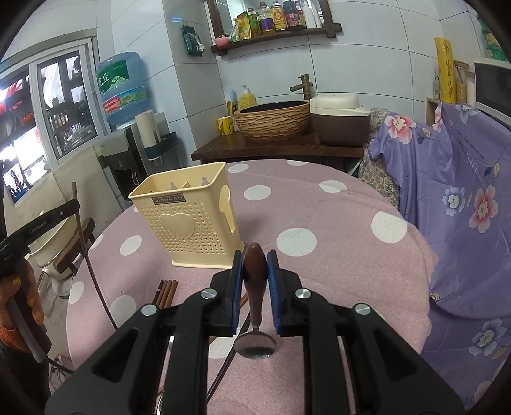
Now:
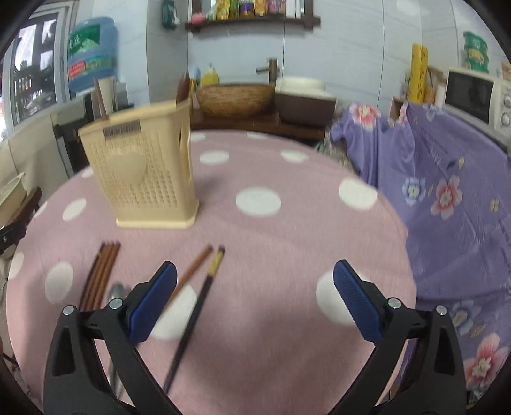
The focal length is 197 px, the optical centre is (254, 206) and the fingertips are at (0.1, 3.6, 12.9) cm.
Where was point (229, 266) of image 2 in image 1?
[268, 303]
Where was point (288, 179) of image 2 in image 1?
[325, 214]
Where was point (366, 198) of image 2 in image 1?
[396, 232]
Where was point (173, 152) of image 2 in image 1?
[215, 214]
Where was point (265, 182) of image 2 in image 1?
[304, 219]
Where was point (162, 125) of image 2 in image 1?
[202, 196]
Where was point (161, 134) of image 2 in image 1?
[203, 202]
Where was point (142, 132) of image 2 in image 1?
[186, 201]
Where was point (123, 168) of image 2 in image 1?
[173, 225]
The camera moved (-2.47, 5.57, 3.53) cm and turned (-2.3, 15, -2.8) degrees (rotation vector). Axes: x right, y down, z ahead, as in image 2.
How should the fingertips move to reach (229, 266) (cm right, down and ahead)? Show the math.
Match in image 1: (268, 303)
Lens distortion: too large to triangulate
Estimated depth ≈ 20.9 cm
Right of the camera ≈ -2.7 cm
Down from the camera ≈ 6.7 cm
From the fingertips = (right, down, depth) - fingertips = (-2.7, 6.7, 20.9) - (0.1, 3.6, 12.9) = (-2.8, 3.1, 8.0) cm
Between the fingers? no
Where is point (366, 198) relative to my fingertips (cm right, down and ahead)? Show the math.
Match in image 1: (396, 232)
Lens distortion: too large to triangulate
Estimated depth ≈ 30.2 cm
Right of the camera ≈ 19.5 cm
Down from the camera ≈ -1.4 cm
From the fingertips = (right, down, depth) - fingertips = (19.5, -1.4, 30.2) - (0.1, 3.6, 12.9) = (19.4, -5.0, 17.3) cm
Between the fingers? no
